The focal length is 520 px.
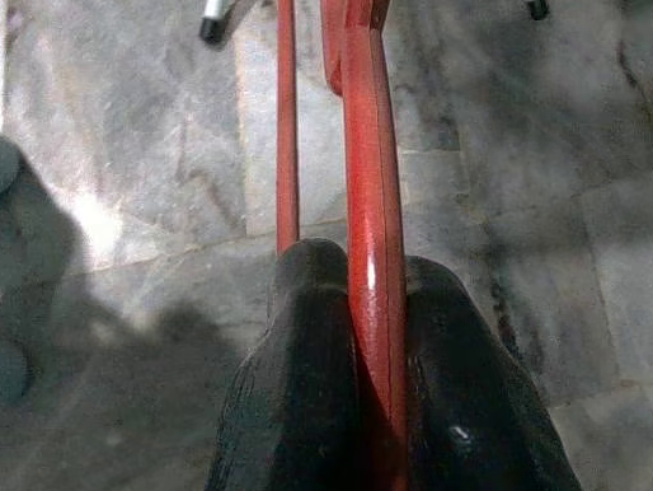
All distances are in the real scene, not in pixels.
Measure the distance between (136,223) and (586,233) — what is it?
24.62 inches

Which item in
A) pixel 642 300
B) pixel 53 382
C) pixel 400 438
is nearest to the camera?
pixel 400 438

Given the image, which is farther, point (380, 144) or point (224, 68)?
point (224, 68)

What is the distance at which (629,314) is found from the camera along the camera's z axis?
0.725 meters

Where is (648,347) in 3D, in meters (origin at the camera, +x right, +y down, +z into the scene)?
(0.455, 0.144, 0.720)

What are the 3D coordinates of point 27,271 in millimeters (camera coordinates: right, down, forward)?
(-372, 32, 641)

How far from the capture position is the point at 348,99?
0.086 m

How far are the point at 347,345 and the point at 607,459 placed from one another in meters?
0.776

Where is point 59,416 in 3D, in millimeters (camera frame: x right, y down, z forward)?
(-318, 204, 614)

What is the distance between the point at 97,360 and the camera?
63.0 centimetres

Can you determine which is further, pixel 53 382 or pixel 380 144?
pixel 53 382

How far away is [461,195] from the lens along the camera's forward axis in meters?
0.719

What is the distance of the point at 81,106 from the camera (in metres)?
0.686

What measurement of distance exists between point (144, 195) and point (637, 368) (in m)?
0.712

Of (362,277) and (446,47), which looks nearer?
(362,277)

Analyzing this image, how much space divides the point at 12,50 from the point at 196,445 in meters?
0.573

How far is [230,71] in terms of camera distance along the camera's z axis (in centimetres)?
71.4

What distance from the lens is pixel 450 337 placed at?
0.063 m

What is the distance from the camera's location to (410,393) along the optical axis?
63 millimetres

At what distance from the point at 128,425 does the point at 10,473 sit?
0.139 metres

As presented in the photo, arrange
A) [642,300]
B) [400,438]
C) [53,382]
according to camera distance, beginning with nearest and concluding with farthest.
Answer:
[400,438] → [53,382] → [642,300]

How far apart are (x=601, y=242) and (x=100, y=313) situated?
0.692m

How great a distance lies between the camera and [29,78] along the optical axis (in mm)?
687
